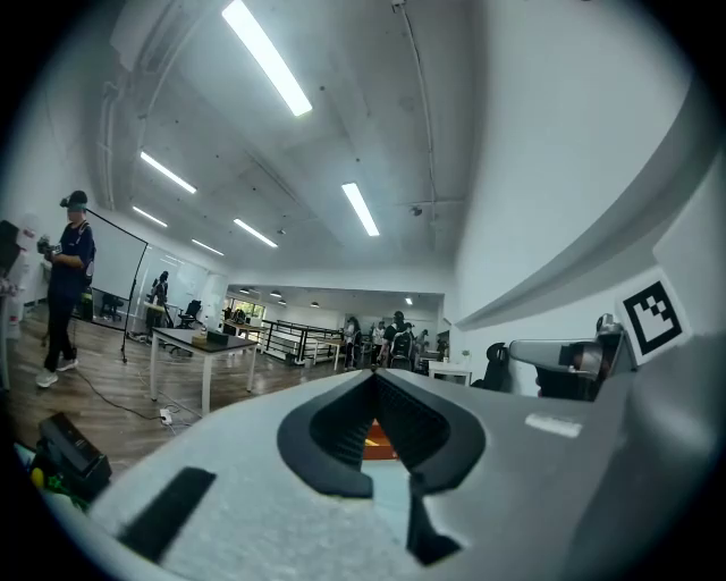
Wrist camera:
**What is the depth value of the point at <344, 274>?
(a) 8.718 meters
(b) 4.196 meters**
b

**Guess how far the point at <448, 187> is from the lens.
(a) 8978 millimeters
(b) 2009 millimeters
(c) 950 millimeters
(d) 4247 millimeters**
b

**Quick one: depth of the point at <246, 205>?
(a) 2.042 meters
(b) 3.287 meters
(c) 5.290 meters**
b

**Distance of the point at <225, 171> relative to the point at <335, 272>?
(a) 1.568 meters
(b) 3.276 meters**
b

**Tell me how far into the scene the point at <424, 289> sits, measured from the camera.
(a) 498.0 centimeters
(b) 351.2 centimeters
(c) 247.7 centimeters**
b

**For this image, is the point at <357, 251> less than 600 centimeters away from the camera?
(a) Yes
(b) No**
a

